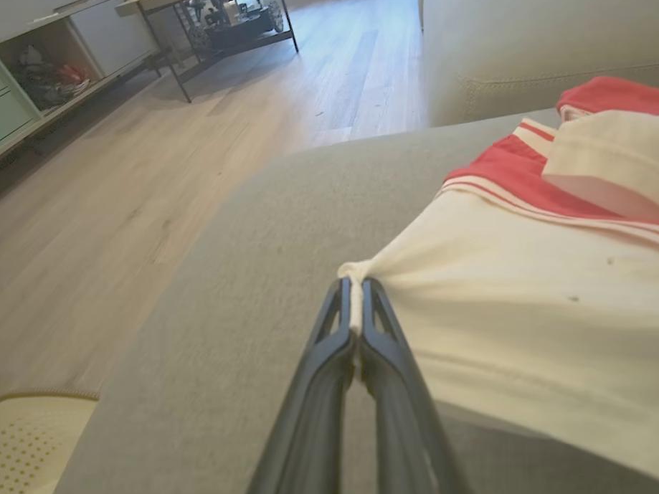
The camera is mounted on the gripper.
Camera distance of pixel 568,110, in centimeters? 19.8 cm
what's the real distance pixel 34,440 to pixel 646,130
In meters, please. 0.868 m
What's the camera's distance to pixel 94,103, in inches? 79.3 in
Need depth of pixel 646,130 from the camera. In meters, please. 0.134 m
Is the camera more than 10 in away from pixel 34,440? Yep
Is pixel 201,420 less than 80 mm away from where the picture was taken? Nope
